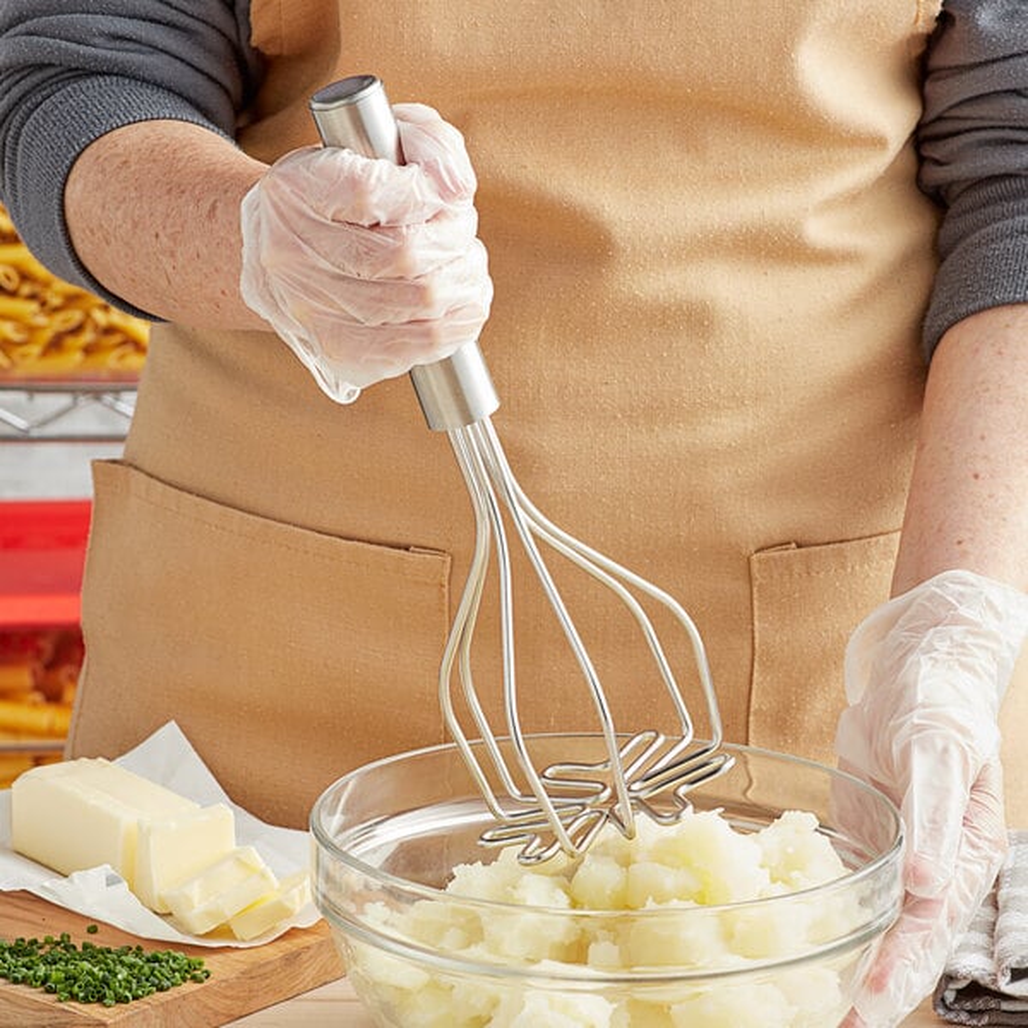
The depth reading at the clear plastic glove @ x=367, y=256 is 1.0 m.
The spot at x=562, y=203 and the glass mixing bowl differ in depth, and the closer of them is the glass mixing bowl.
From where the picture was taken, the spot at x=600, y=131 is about 1.4 m away.
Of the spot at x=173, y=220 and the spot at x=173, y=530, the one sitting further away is the spot at x=173, y=530.
